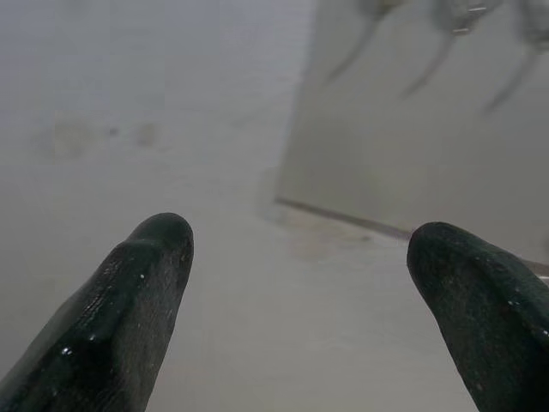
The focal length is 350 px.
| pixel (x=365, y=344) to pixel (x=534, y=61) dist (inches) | 11.1 |
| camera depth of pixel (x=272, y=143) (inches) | 12.6 |
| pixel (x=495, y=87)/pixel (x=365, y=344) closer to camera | pixel (x=495, y=87) |
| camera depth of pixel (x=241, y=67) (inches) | 12.2 |
